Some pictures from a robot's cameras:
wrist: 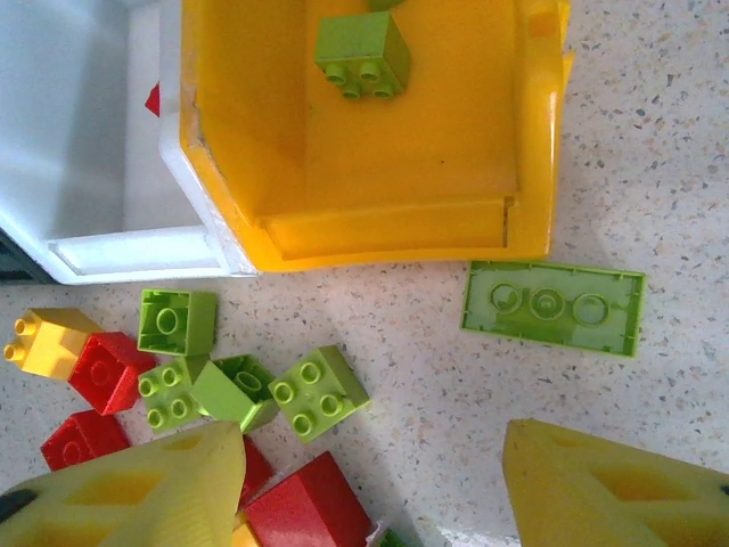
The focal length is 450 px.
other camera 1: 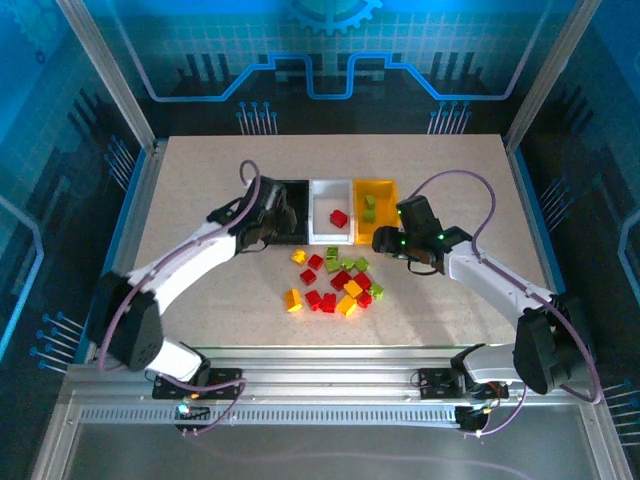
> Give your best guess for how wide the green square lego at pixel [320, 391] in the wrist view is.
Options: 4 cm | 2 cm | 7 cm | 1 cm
4 cm
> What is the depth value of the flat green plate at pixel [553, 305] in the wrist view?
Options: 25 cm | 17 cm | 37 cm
17 cm
